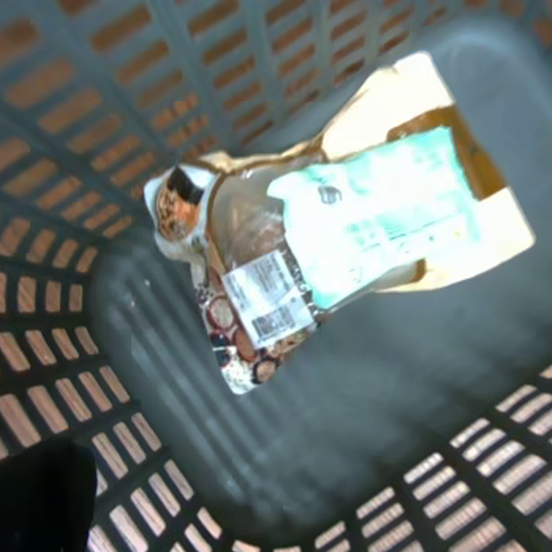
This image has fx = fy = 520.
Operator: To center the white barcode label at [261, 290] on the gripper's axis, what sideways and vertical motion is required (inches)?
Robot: left: 1.7 inches, down: 2.5 inches
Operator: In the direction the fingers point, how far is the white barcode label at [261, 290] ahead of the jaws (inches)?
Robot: 7.9 inches
